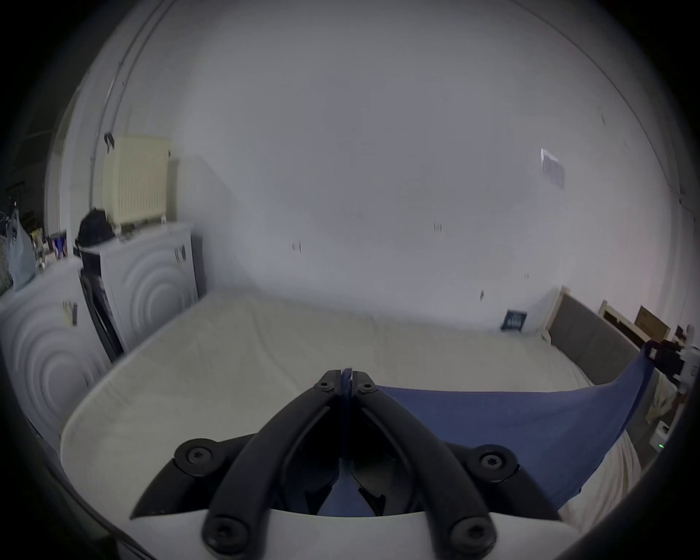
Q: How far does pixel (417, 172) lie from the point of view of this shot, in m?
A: approximately 0.796 m
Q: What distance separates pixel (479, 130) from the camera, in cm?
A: approximately 67.3 cm
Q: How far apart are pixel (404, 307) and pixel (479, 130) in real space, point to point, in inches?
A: approximately 37.8 in
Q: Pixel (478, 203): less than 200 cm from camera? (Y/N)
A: Y
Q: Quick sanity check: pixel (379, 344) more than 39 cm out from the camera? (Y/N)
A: Y
